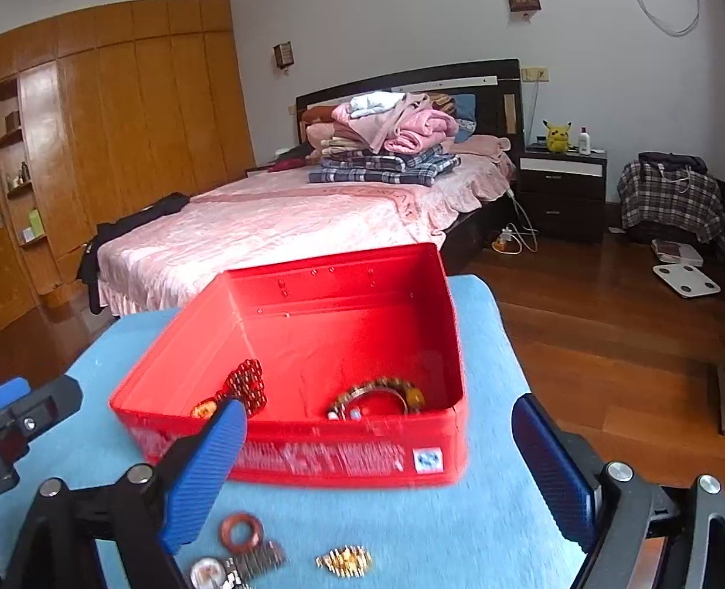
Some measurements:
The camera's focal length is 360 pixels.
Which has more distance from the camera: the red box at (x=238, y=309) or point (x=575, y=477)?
the red box at (x=238, y=309)
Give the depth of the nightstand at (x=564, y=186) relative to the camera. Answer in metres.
1.59 m
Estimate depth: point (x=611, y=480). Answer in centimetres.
6 cm
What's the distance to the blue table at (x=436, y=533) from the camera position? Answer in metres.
0.17 m
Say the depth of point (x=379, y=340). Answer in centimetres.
34 cm
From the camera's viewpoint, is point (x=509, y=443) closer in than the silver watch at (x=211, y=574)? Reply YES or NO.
NO
